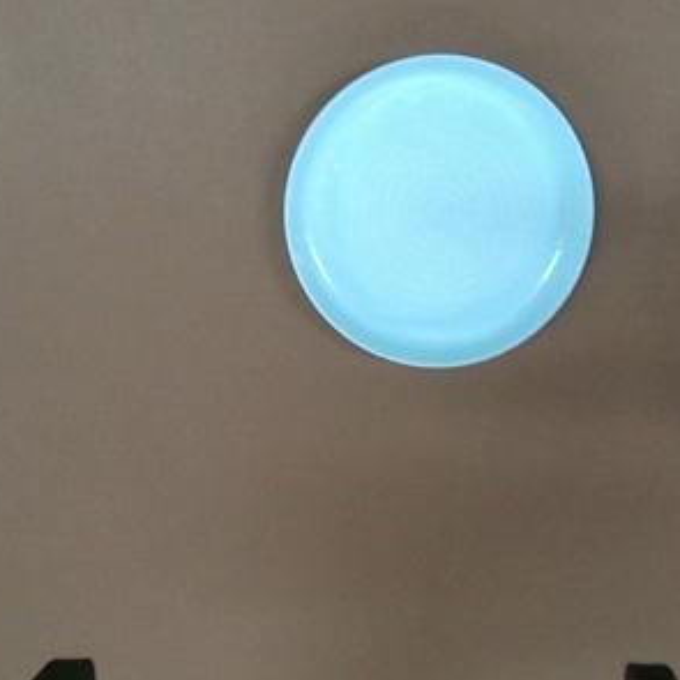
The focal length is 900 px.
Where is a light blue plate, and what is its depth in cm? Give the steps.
Location: (441, 180)
Edges: (284, 210), (593, 210)
Size in pixels = 593 − 284 = 309 px
Real size ≈ 18.7 cm
Depth = focal length × real size / size in pixels = 900 × 18.7 / 309 = 54.5 cm
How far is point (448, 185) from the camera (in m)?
0.55
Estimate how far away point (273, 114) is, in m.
0.53
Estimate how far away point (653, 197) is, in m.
0.56
